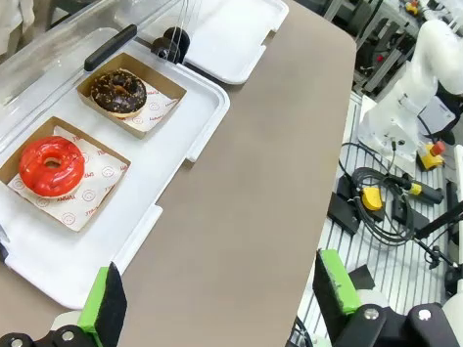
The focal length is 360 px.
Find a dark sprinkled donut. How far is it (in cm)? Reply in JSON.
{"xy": [118, 92], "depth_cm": 55.7}
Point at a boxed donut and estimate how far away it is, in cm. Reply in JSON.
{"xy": [163, 95], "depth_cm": 61.1}
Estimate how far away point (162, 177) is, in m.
0.523
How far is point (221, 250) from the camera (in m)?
0.496
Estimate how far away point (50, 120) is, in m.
0.496
